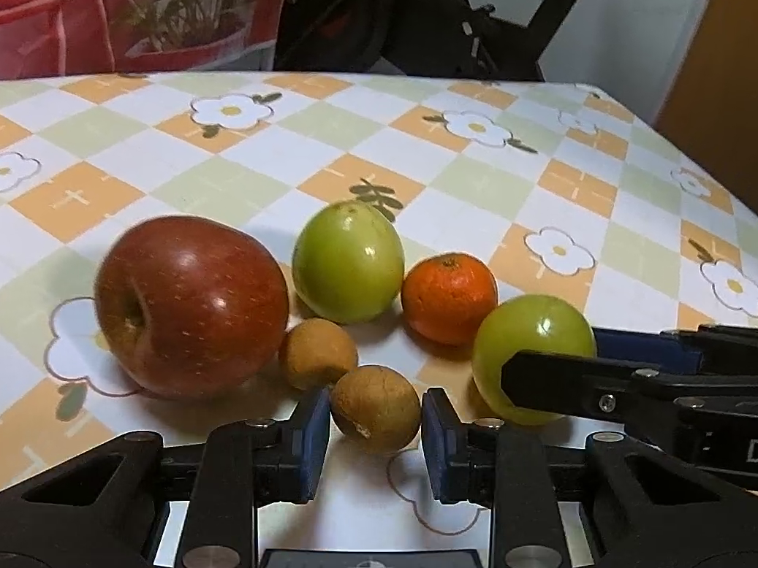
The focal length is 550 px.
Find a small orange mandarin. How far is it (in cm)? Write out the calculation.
Location: (448, 297)
Edge pixels: (422, 339), (472, 255)
Apparent span = √((472 - 422)² + (339 - 255)²) = 98 px
True span ≈ 4.0 cm
Depth = focal length × true span / apparent span = 550 × 4.0 / 98 = 22.4 cm
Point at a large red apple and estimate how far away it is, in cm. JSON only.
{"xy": [191, 305], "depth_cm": 15.2}
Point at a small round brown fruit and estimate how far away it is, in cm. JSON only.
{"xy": [375, 410], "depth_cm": 15.2}
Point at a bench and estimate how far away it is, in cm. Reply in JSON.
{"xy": [529, 185], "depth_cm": 34.5}
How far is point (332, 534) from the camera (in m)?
0.156
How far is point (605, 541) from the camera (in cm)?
7.3
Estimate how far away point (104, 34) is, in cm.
80.9
